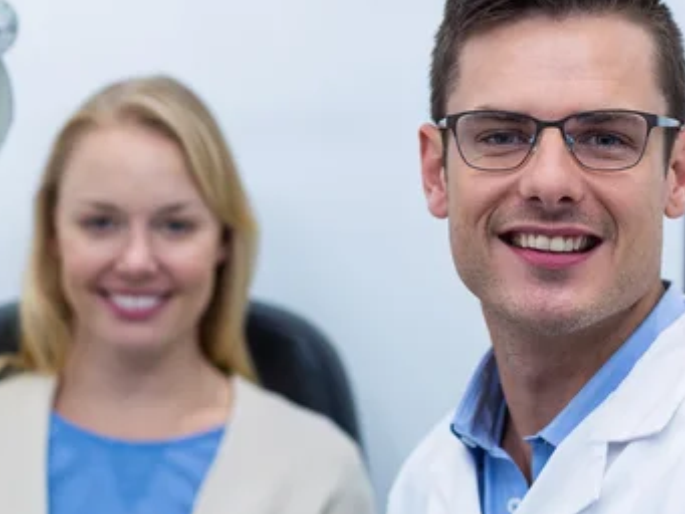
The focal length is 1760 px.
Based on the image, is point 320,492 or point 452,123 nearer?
point 452,123

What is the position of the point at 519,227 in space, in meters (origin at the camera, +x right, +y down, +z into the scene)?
(0.11, -0.02, 1.07)

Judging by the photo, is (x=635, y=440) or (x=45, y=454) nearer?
(x=635, y=440)

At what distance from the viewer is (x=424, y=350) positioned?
221 cm

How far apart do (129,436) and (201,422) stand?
0.26ft

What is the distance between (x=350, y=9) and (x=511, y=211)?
1.10 m

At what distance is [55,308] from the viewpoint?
6.50 feet

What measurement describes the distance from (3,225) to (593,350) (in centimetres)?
126

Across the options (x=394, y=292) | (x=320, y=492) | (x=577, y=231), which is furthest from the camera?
(x=394, y=292)

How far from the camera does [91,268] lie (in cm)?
189

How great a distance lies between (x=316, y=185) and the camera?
2179 mm

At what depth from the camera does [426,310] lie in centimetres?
219

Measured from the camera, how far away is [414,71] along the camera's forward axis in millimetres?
2137

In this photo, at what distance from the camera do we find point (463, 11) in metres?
1.12

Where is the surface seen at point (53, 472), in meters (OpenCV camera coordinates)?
(-0.31, 0.23, 1.89)

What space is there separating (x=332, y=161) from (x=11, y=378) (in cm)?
47

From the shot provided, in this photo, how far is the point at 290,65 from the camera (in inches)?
85.1

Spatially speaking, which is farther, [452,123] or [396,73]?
[396,73]

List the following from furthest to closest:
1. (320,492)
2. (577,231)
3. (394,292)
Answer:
(394,292)
(320,492)
(577,231)

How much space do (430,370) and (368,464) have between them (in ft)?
0.48

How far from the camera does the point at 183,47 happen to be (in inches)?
85.9

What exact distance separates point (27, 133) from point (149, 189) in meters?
0.40

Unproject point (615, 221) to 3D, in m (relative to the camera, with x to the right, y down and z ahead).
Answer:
(0.17, -0.02, 1.06)
